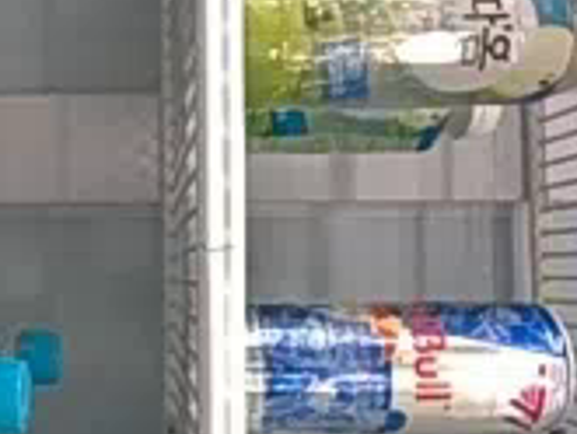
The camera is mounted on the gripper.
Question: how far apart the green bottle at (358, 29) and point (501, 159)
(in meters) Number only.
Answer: 0.337

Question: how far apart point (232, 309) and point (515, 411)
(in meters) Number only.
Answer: 0.127

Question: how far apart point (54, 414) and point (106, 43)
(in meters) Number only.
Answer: 0.291

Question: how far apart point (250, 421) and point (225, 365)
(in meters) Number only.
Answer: 0.056

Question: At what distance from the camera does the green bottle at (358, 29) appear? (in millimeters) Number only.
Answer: 317

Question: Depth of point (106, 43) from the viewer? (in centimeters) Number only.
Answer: 58.5

